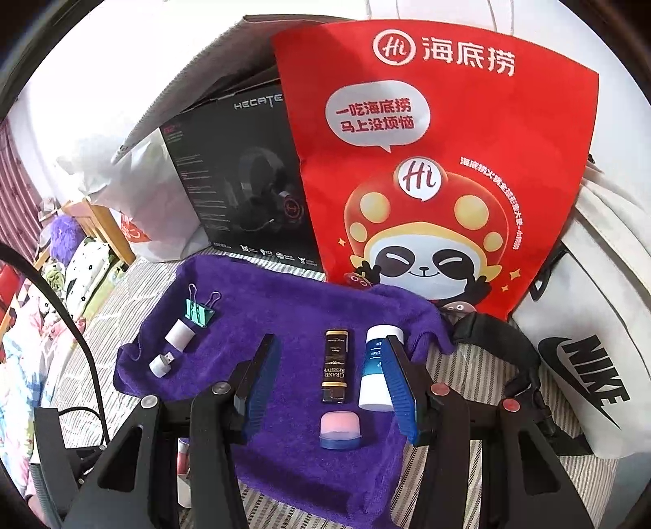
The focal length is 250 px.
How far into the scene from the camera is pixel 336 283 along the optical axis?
0.958 feet

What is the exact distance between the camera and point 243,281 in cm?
30.6

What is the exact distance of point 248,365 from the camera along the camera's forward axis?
0.290 ft

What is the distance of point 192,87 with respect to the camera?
0.132 meters

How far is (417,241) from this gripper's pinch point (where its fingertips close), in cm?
12.3

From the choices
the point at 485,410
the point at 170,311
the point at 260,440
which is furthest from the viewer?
the point at 170,311

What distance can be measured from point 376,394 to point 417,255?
4.88 inches

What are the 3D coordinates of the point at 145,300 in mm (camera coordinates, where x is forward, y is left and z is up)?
(345, 318, -40)

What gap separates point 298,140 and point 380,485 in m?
0.276

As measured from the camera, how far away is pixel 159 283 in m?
0.367

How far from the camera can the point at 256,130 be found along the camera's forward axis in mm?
199

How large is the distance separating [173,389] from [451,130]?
366 mm

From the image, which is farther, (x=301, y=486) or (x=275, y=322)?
(x=275, y=322)

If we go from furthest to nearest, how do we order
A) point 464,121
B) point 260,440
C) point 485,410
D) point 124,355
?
point 124,355 > point 260,440 > point 464,121 > point 485,410

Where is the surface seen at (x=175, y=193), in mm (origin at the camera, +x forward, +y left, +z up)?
(307, 231, 123)

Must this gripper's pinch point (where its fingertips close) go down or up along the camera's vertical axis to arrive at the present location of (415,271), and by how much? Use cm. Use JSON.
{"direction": "up", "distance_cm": 4.2}

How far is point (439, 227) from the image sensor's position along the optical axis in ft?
0.608

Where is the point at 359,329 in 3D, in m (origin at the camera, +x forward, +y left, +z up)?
(0.255, -0.030, -0.055)

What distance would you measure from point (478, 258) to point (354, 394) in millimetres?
165

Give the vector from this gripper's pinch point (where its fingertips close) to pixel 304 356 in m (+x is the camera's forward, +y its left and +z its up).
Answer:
(0.119, 0.028, -0.045)

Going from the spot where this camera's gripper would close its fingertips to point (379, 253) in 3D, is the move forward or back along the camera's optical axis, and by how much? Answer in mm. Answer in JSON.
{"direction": "forward", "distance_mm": 101}

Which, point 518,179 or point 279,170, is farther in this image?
point 279,170

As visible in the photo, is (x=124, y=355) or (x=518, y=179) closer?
(x=518, y=179)

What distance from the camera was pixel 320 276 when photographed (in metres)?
0.321

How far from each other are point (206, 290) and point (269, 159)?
0.668 ft

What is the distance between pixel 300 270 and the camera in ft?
1.088

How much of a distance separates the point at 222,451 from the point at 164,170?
38.0cm
